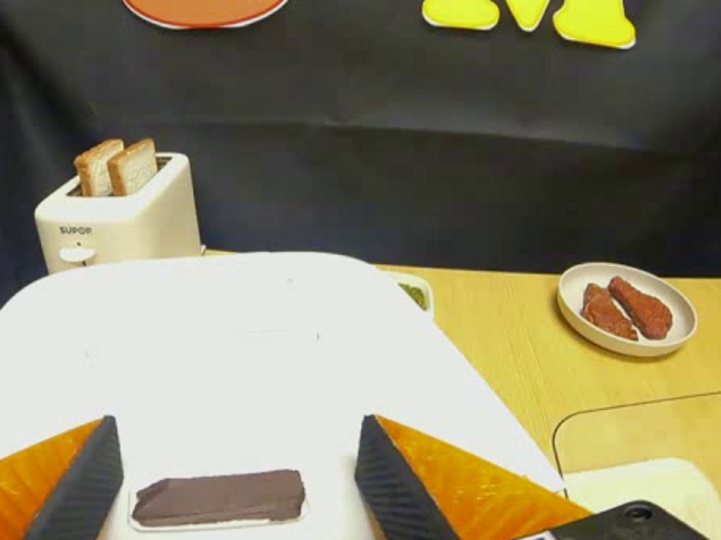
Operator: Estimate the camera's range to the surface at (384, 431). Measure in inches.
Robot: Its depth is about 6.0 in.
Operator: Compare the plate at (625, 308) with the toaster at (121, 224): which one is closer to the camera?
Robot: That would be the toaster.
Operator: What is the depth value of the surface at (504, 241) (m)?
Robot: Roughly 0.785 m from the viewpoint.
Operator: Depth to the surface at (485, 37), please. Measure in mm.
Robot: The camera is 631 mm from the surface at (485, 37).
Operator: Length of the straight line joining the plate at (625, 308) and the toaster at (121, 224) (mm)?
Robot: It's about 600 mm.
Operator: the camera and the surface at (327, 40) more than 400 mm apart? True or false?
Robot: true
